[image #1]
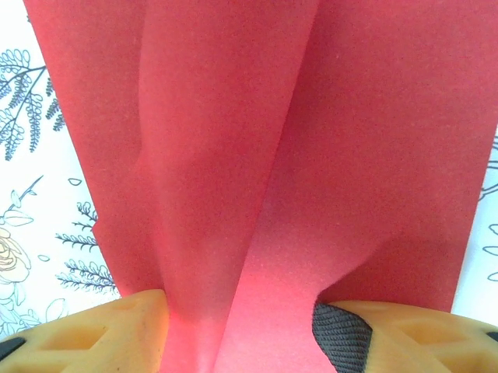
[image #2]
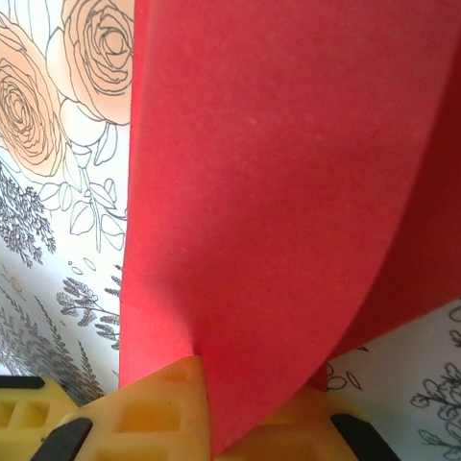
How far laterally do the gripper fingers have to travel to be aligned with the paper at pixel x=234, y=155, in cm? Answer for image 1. Left by 0.5 cm
